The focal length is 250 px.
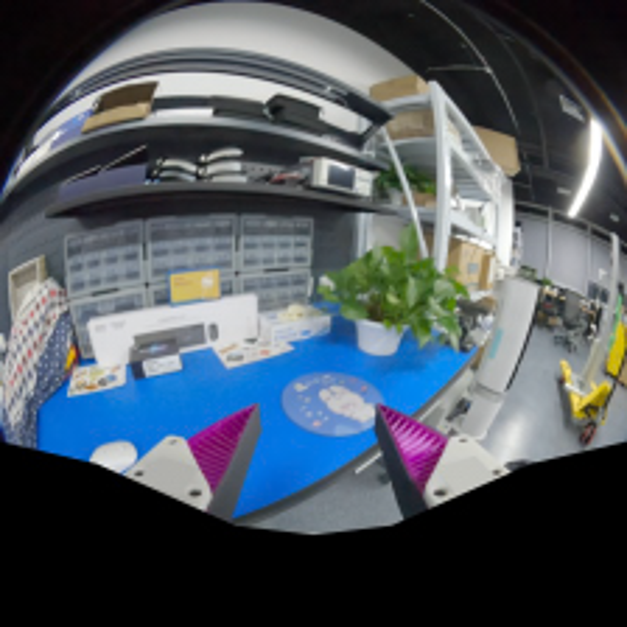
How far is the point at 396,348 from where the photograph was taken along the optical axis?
707 mm

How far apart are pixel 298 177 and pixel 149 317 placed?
551mm

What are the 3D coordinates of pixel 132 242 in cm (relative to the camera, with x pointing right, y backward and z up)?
(-49.1, -50.6, 19.1)

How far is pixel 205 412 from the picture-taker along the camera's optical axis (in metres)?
0.423

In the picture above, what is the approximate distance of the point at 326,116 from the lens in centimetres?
91.4

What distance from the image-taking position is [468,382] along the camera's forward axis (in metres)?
1.540

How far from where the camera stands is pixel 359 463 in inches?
14.57

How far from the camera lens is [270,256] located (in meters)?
0.783

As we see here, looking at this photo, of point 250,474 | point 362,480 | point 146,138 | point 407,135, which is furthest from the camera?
point 362,480

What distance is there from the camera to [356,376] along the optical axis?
589 mm

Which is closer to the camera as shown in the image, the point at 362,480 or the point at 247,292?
the point at 247,292

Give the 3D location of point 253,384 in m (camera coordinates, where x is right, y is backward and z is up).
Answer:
(-0.139, -0.533, -0.165)

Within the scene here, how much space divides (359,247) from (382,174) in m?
0.401

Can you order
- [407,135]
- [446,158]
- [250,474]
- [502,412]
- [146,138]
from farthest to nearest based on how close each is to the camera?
[502,412]
[407,135]
[446,158]
[146,138]
[250,474]

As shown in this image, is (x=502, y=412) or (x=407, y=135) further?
(x=502, y=412)

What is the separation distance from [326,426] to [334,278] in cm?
43.7

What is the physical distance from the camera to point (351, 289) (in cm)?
66.7

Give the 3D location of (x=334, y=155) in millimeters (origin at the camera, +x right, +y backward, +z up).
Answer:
(80, -817, 618)

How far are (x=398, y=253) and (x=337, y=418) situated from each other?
0.432m

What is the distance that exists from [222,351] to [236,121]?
67.8cm

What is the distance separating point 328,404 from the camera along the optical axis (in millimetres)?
479

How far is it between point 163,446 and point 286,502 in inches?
11.68
